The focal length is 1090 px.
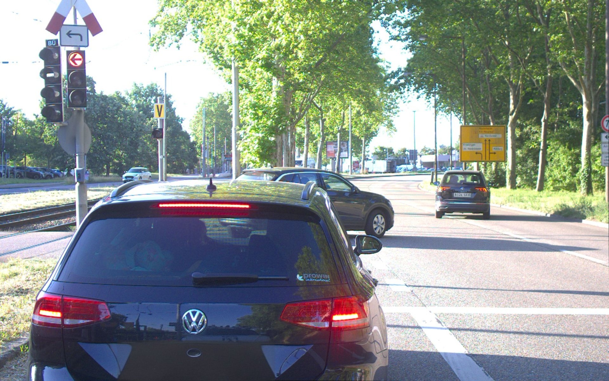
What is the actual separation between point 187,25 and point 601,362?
5548 cm

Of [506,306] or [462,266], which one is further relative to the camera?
[462,266]

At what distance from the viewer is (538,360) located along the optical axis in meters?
8.92

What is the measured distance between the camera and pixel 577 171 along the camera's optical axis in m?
73.5

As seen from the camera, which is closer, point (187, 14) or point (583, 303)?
point (583, 303)

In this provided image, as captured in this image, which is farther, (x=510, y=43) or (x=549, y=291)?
(x=510, y=43)

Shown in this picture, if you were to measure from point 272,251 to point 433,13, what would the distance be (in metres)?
65.9

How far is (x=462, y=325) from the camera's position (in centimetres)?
1073

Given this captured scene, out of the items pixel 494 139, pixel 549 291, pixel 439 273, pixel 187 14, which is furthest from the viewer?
pixel 494 139

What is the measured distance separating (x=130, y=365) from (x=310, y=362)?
2.57 feet

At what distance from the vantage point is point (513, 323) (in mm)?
11001

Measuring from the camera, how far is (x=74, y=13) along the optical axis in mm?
15401

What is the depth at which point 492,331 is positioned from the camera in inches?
410

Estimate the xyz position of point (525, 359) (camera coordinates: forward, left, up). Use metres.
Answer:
(8.97, -1.84, -1.42)

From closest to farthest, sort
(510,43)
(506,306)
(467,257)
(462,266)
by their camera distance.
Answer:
(506,306), (462,266), (467,257), (510,43)

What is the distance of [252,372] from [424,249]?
16.6 metres

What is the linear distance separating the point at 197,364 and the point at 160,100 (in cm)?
2341

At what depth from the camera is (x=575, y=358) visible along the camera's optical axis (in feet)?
29.7

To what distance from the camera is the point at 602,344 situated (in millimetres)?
9841

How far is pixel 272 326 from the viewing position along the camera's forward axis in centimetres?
470

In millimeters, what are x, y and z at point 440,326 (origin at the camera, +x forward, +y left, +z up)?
(10752, -1365, -1372)

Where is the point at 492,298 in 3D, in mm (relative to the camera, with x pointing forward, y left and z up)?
(13091, -2289, -1336)

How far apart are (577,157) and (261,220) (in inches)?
2784
